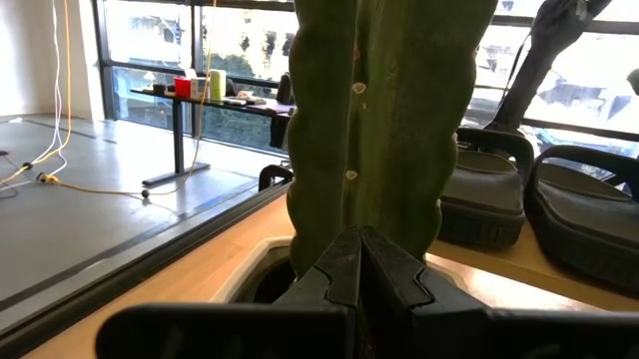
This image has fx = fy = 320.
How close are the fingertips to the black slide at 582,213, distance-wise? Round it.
Around 0.20 meters, I'd say.
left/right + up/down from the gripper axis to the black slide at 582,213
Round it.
Move the gripper 0.17 meters to the right and 0.04 meters down.
